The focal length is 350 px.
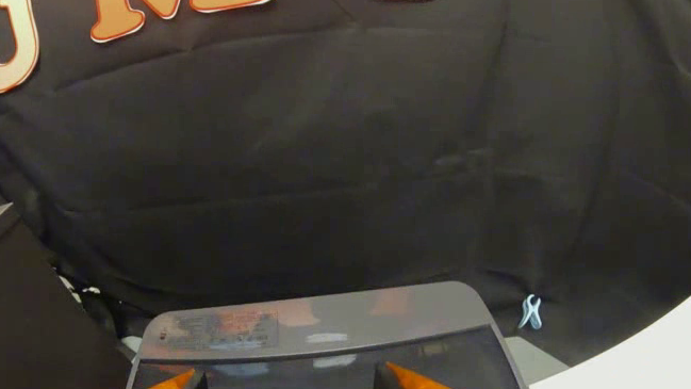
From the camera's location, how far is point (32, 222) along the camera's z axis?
2.725 feet

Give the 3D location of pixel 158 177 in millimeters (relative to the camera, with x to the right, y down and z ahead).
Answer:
(-438, -58, 742)

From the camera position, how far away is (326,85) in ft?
2.180

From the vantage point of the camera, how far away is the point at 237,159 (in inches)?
28.92

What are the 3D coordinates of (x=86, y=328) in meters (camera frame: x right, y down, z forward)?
(-0.263, 0.152, 0.260)

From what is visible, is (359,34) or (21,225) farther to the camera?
(359,34)

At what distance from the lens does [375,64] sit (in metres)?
0.650

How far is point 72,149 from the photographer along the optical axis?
676mm

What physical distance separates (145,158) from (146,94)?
17.9cm

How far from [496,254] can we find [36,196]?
4.750 ft

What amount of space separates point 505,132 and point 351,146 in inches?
14.45

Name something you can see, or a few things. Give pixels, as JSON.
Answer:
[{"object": "washing machine", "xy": [309, 326]}]

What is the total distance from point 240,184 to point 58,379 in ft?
2.033

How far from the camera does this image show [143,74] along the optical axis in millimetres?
604

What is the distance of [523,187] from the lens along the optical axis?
2.729 feet

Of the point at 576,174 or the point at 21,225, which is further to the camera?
the point at 576,174

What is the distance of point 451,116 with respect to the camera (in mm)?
722
